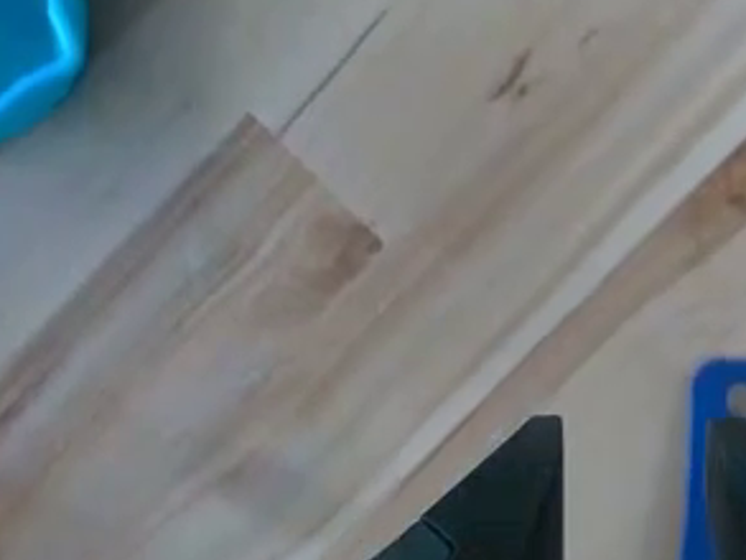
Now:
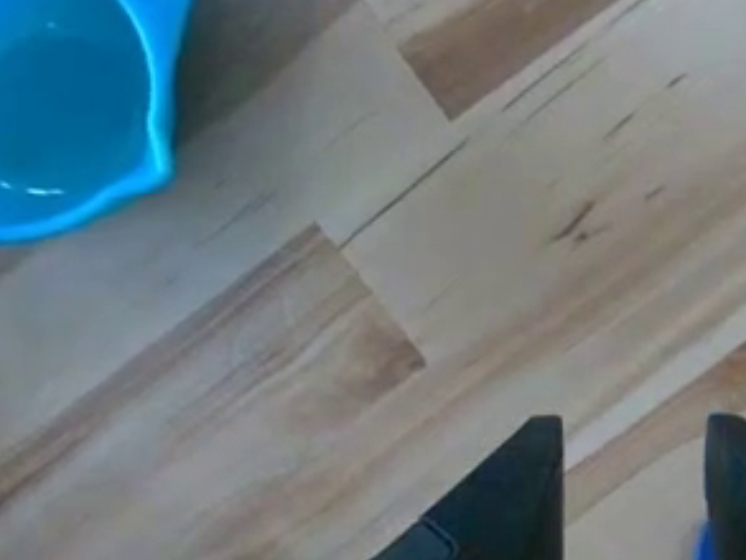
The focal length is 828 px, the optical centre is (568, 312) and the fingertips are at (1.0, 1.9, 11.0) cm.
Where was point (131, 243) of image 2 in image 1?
[67, 158]
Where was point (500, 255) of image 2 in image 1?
[441, 122]
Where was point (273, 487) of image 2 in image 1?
[248, 395]
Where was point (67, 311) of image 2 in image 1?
[15, 237]
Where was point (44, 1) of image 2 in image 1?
out of view
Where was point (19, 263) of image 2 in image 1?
out of view
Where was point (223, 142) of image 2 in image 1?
[143, 45]
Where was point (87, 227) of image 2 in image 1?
[13, 130]
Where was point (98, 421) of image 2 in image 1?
[66, 343]
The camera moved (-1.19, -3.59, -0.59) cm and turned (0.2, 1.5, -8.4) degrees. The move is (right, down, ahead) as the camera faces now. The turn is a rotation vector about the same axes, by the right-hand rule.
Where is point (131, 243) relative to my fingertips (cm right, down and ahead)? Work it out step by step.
Match in image 1: (67, 158)
Lens distortion: small
Corrected for the turn = (67, 158) rotated by (-0.2, -1.5, 8.4) degrees = (66, 84)
Parallax in y = 84 - 243 = -159 px
Pixels from centre = 84 - 312 = -228 px
Depth = (focal length * move down - pixels from centre * move ahead) / parallax = (828 * (-3.59) - (-228) * (-0.59)) / (-159) = (-2972.52 - 134.52) / (-159) = -3107.04 / (-159) = 19.5 cm
Right of the camera = (x - centre x) * depth / focal length = (131 - 568) * 19.5 / 828 = -10.3 cm
Down from the camera = (y - centre y) * depth / focal length = (243 - 312) * 19.5 / 828 = -1.6 cm
Offset = (right, down, depth) - fingertips = (-10.3, -1.6, 19.5) - (1.0, 1.9, 11.0) = (-11.3, -3.5, 8.5) cm
Would the fingertips close on that exact spot? no
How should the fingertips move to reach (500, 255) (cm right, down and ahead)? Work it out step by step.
Match in image 1: (441, 122)
Lens distortion: small
Corrected for the turn = (441, 122) rotated by (-0.2, -1.5, 8.4) degrees = (448, 106)
Parallax in y = 106 - 255 = -149 px
Pixels from centre = 106 - 312 = -206 px
Depth = (focal length * move down - pixels from centre * move ahead) / parallax = (828 * (-3.59) - (-206) * (-0.59)) / (-149) = (-2972.52 - 121.54) / (-149) = -3094.06 / (-149) = 20.8 cm
Right of the camera = (x - centre x) * depth / focal length = (500 - 568) * 20.8 / 828 = -1.7 cm
Down from the camera = (y - centre y) * depth / focal length = (255 - 312) * 20.8 / 828 = -1.4 cm
Offset = (right, down, depth) - fingertips = (-1.7, -1.4, 20.8) - (1.0, 1.9, 11.0) = (-2.7, -3.3, 9.8) cm
Would the fingertips close on that exact spot? no
